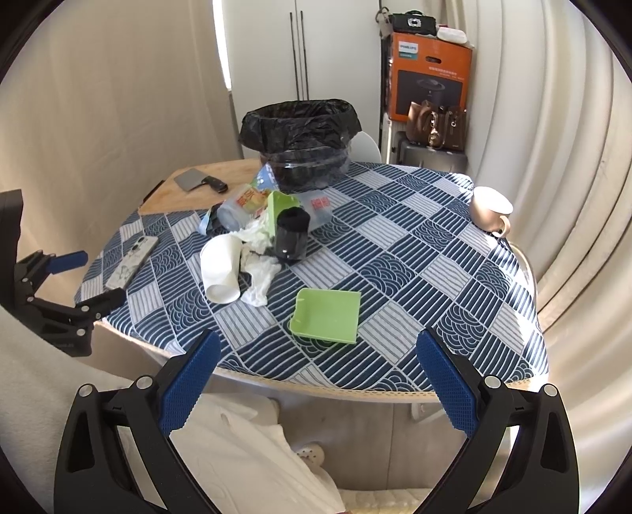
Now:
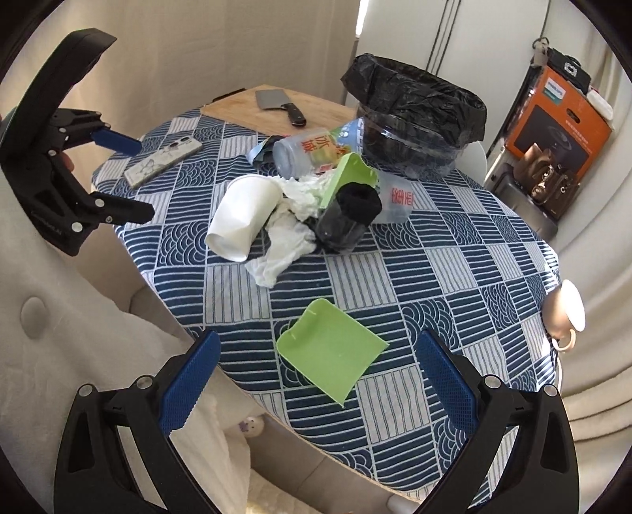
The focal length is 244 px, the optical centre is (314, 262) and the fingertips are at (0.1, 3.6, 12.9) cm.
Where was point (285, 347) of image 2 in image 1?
[297, 329]
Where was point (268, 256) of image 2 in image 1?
[254, 285]
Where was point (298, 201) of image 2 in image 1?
[254, 240]
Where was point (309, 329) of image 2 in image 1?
[306, 311]
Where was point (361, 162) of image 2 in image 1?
[282, 195]
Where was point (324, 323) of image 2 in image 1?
[312, 303]
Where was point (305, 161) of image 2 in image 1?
[243, 213]
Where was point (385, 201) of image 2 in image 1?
[310, 212]
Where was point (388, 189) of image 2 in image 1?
[309, 203]
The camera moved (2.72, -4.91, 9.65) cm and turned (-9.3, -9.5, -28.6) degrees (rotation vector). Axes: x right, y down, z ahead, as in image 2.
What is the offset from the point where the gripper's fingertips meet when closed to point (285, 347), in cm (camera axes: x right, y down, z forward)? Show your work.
Match in image 1: (297, 329)
Lens distortion: small
Without the rotation = (297, 329) rotated by (9.3, 9.5, 28.6) degrees = (316, 283)
Disparity in y = 283 - 347 = -64 px
Pixels from centre = 283 - 262 = 21 px
Depth = (focal length × move down - pixels from centre × move ahead) / disparity = (244 × (-4.91) - 21 × 9.65) / (-64) = (-1198.04 - 202.65) / (-64) = -1400.69 / (-64) = 21.9 cm
Right of the camera ≈ -2.8 cm
Down from the camera ≈ 8.0 cm
From the fingertips = (right, down, depth) - fingertips = (-2.8, 8.0, 21.9) - (0.1, 3.6, 12.9) = (-2.9, 4.4, 9.0) cm
If I closed now, would that point be between the fingertips? no
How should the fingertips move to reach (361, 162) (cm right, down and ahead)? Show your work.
Match in image 1: (282, 195)
Lens distortion: small
Without the rotation = (282, 195) rotated by (9.3, 9.5, 28.6) degrees = (369, 154)
Disparity in x = 369 - 361 = 8 px, too small to triangulate
Estimated depth ≈ 28.7 cm
Right of the camera ≈ 5.9 cm
Down from the camera ≈ -12.7 cm
From the fingertips = (right, down, depth) - fingertips = (5.9, -12.7, 28.7) - (0.1, 3.6, 12.9) = (5.8, -16.3, 15.8) cm
If I closed now, would that point be between the fingertips? no
